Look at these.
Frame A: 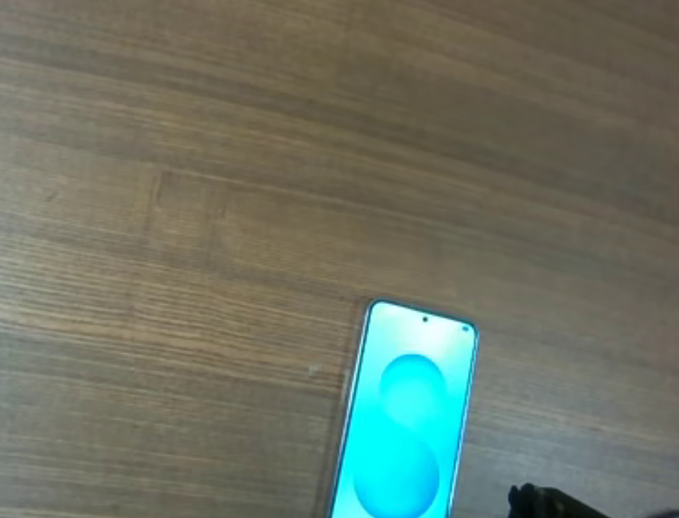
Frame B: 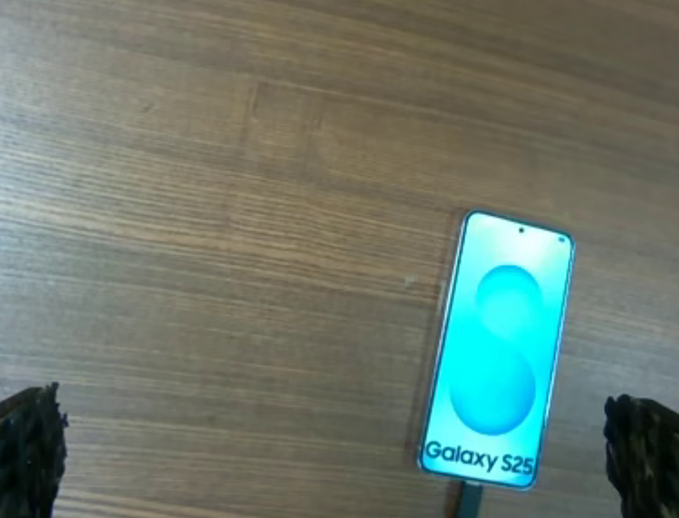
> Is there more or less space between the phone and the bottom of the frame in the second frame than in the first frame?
More.
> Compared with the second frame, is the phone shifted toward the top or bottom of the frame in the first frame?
Bottom.
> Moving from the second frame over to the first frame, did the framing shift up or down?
Up.
